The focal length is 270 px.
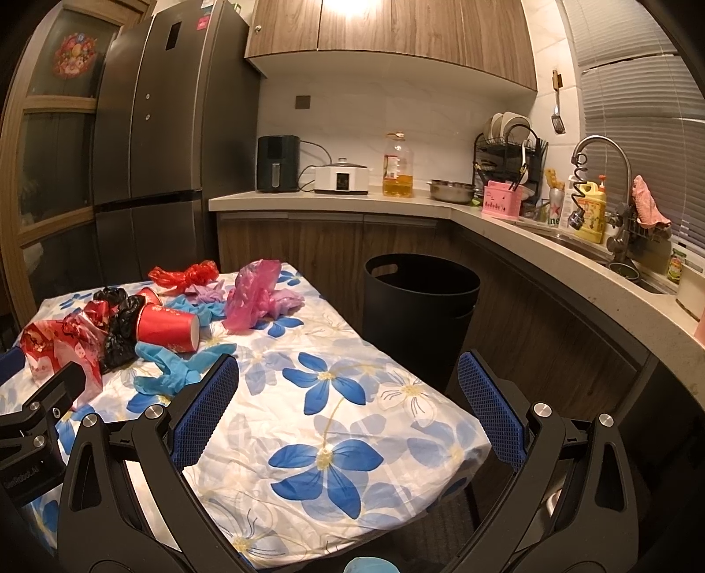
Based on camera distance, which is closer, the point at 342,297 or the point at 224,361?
the point at 224,361

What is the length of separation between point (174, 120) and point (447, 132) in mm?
1437

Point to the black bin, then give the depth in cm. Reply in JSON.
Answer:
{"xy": [418, 304], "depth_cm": 39.6}

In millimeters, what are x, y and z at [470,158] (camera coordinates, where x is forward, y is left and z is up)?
(1406, -744, 746)

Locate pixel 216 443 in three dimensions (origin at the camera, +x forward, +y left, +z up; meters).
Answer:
(0.205, 0.132, -0.161)

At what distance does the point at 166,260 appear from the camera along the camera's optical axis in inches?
37.02

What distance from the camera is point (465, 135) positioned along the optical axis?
135.3cm

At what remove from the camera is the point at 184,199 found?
2.813 feet

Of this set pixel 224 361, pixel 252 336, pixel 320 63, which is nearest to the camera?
pixel 224 361

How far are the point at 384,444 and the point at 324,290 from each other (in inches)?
35.90

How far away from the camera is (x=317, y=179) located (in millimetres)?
1232

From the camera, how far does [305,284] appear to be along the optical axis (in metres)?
0.62

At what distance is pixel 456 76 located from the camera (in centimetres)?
106.0

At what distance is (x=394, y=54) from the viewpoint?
91.4cm

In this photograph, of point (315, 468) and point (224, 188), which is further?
point (224, 188)

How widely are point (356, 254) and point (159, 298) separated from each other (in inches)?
29.81

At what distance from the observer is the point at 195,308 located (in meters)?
0.38

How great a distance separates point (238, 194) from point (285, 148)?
1.098 feet
